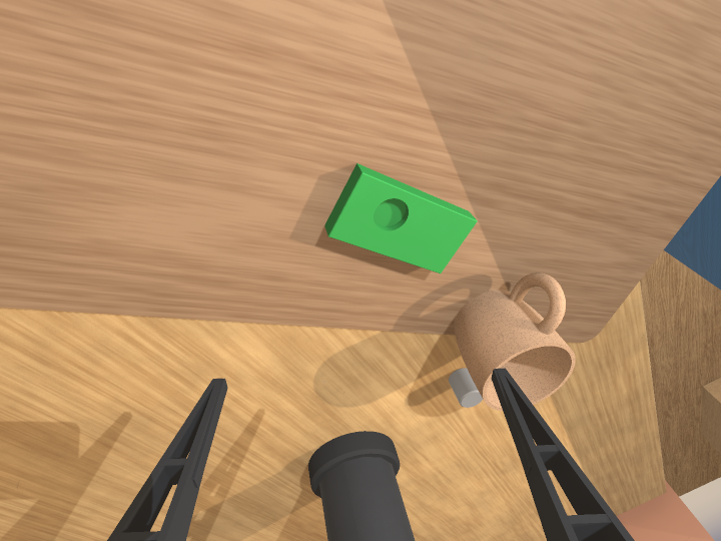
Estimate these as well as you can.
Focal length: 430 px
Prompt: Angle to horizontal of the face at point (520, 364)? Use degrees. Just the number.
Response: 86

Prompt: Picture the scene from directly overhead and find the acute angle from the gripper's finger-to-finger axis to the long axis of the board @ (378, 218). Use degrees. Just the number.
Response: 29

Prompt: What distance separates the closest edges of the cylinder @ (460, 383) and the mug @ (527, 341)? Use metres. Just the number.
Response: 0.03

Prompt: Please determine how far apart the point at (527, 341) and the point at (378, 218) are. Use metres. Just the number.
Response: 0.13

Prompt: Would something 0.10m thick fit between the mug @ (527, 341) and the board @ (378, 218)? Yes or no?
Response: No.

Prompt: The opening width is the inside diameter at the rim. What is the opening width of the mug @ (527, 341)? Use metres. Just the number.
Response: 0.07

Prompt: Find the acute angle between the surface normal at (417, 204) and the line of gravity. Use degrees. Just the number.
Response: 0

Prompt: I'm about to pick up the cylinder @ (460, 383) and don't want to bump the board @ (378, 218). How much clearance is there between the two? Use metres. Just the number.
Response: 0.13

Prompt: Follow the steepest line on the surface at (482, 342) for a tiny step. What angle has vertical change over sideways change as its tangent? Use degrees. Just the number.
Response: 88

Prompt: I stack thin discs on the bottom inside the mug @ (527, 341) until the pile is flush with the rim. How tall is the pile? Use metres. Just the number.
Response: 0.06

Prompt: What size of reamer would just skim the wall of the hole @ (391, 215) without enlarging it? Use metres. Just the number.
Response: 0.02

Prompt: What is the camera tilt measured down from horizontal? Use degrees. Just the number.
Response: 52

